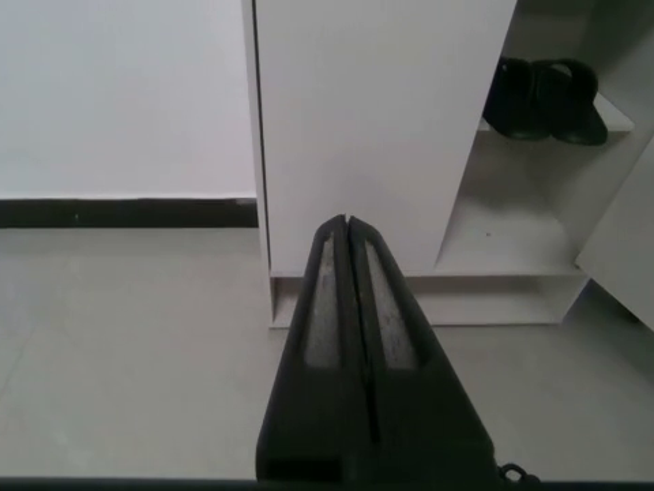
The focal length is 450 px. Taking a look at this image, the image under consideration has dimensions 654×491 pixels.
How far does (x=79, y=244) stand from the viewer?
838 mm

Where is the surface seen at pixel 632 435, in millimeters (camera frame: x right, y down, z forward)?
(436, 272, 646)

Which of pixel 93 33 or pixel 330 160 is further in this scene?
pixel 93 33

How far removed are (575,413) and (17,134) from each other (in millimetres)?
988

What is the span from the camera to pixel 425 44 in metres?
0.418

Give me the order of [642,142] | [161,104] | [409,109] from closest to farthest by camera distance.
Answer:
[409,109] → [642,142] → [161,104]

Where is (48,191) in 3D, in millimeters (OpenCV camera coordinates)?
(-518, -100, 809)

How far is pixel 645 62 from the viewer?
0.556m

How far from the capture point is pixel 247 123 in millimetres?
745

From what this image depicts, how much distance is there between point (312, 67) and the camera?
1.378 ft

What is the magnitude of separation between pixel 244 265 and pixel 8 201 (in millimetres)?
458

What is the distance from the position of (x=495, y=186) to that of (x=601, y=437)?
1.383 ft

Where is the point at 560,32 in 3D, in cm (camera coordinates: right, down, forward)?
(34.4, -31.5, 67.2)

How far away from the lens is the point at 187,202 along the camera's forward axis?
2.760ft

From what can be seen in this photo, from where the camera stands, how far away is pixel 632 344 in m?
0.758

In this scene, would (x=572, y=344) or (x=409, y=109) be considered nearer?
(x=409, y=109)

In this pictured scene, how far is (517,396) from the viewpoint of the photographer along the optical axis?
678 mm

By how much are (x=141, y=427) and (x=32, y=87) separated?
541 millimetres

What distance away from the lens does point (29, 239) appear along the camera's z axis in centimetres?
84.0

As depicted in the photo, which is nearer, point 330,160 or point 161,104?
point 330,160

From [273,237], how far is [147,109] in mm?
341

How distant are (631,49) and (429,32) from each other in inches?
13.44

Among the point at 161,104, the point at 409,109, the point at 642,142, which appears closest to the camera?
the point at 409,109
